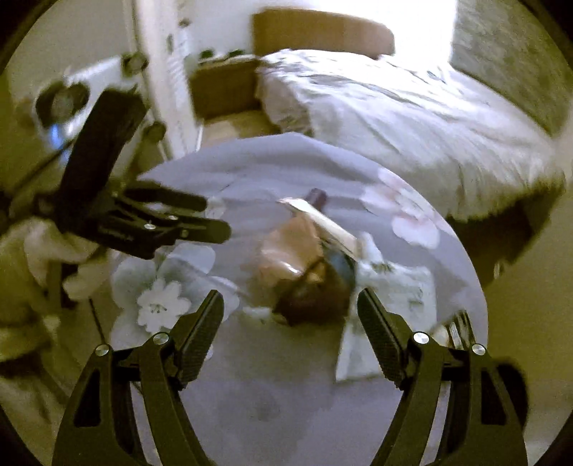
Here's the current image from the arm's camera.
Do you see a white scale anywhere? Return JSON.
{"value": false}
